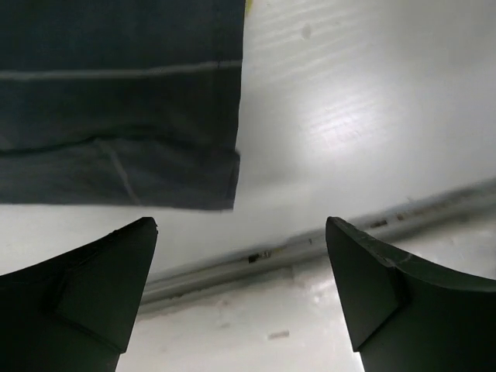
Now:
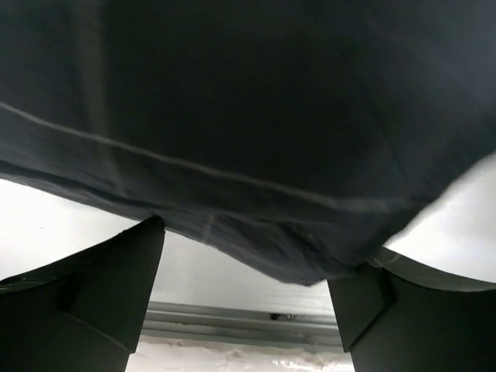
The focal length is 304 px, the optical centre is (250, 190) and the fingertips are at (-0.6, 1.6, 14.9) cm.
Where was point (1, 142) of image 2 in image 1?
out of view
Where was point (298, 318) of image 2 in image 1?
[273, 254]
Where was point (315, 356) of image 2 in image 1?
[294, 279]
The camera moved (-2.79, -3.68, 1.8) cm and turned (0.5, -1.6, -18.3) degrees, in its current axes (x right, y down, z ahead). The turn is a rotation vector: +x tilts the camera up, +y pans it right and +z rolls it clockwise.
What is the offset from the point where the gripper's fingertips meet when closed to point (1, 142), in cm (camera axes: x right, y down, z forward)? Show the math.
Same point in image 1: out of view, so can't triangulate
Depth by eye ≈ 13.8 cm
Right of the camera = (x - centre x) · depth / focal length = (1 - 250) · 13.8 / 304 = -11.3 cm
Down from the camera = (y - centre y) · depth / focal length = (142 - 190) · 13.8 / 304 = -2.2 cm
From the fingertips = (right, down, depth) - fingertips = (-11.3, -2.2, 13.8) - (-0.6, 1.6, 14.9) = (-10.7, -3.8, -1.1) cm
Is that point where the fingertips would close? no
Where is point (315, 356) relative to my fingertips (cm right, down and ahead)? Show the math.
Same point in image 1: (294, 279)
Lens distortion: small
Corrected for the turn = (294, 279) rotated by (-0.5, 1.6, 18.3) degrees = (272, 293)
Disparity in y = 293 - 356 = -63 px
Pixels from centre = 293 - 190 = 103 px
Depth = (focal length · move down - pixels from centre · move ahead) / disparity = (304 · (-3.68) - 103 · 1.8) / (-63) = (-1118.72 - 185.4) / (-63) = -1304.12 / (-63) = 20.7 cm
Right of the camera = (x - centre x) · depth / focal length = (315 - 250) · 20.7 / 304 = 4.4 cm
Down from the camera = (y - centre y) · depth / focal length = (356 - 190) · 20.7 / 304 = 11.3 cm
From the fingertips = (right, down, depth) - fingertips = (4.4, 11.3, 20.7) - (-0.6, 1.6, 14.9) = (5.0, 9.7, 5.8) cm
Is that point where the fingertips would close? no
